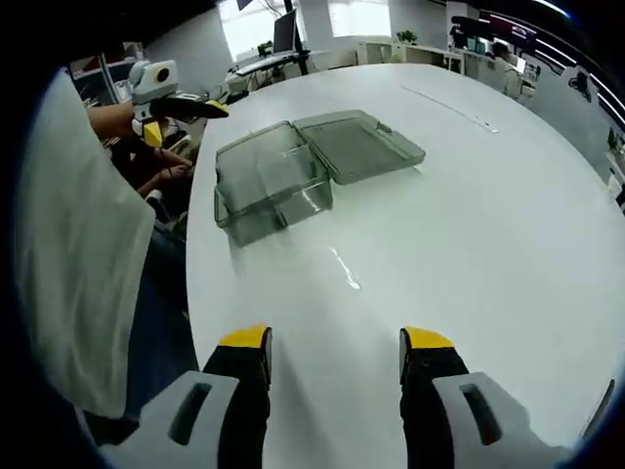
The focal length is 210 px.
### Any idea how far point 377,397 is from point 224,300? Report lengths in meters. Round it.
0.16 meters

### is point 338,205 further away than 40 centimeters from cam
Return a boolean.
false

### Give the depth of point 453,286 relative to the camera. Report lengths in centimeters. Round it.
15 centimeters

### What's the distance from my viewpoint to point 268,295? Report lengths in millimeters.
172 millimeters

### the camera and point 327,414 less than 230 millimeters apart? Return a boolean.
true

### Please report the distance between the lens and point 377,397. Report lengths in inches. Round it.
4 inches

